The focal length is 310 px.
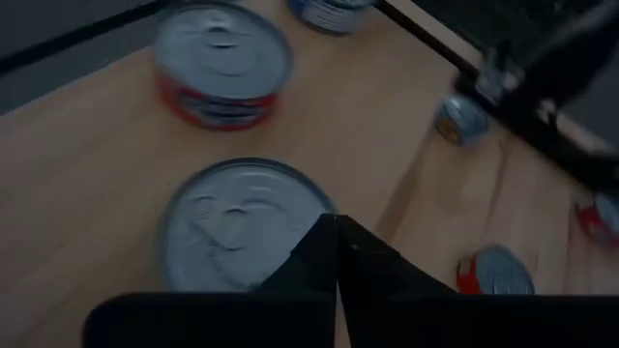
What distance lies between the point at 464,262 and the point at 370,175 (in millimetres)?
250

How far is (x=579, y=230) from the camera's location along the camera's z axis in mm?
513

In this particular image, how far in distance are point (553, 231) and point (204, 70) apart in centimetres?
56.1

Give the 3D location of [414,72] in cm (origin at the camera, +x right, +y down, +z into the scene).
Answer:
(10.1, -10.3, 30.7)

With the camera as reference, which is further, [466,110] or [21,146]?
[466,110]

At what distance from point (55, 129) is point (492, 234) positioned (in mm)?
493

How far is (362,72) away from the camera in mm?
279

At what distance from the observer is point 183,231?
0.127 m

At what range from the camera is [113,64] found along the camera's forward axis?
197 millimetres

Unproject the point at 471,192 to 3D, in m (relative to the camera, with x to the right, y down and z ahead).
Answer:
(0.240, 0.024, 0.468)

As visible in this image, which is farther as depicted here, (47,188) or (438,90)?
(438,90)

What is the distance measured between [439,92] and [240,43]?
0.658ft

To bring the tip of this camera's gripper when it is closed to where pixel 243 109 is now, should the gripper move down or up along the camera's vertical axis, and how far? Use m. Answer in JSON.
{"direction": "up", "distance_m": 0.060}

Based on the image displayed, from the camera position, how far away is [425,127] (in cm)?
27.2

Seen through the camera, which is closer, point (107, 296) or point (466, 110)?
point (107, 296)

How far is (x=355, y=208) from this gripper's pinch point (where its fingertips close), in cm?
9.8

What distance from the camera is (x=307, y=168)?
0.681 feet

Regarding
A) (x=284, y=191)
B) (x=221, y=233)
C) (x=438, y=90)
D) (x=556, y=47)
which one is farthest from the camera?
(x=556, y=47)

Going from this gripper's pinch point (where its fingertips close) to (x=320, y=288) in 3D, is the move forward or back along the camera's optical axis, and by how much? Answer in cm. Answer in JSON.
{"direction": "back", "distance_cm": 5.1}

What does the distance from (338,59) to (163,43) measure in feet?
0.483

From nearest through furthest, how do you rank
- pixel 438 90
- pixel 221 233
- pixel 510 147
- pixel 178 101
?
1. pixel 221 233
2. pixel 178 101
3. pixel 438 90
4. pixel 510 147

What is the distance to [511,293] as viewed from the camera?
0.371 meters

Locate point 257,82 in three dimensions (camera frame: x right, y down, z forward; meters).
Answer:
(-0.033, -0.057, 0.191)

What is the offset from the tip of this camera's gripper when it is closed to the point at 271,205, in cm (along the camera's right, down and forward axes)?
(-2.9, -0.6, 3.7)

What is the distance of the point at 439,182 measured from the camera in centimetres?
45.6

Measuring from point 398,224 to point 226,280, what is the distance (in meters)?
0.307

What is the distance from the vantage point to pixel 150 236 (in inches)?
6.12
